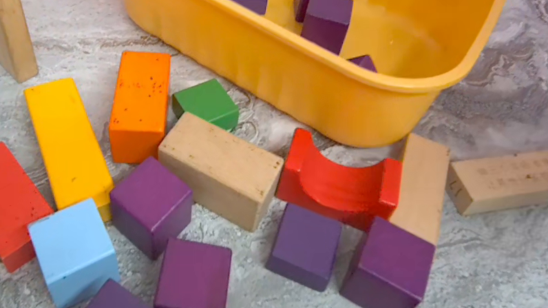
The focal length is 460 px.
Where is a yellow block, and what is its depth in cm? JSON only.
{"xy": [67, 140], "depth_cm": 25.3}
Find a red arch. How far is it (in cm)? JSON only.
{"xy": [351, 194], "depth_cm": 24.8}
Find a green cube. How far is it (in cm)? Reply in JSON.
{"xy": [204, 100], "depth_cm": 27.9}
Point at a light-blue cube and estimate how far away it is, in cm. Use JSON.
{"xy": [71, 240], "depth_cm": 20.2}
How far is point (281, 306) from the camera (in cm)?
22.2
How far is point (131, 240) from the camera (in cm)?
23.2
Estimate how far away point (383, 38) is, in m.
0.350
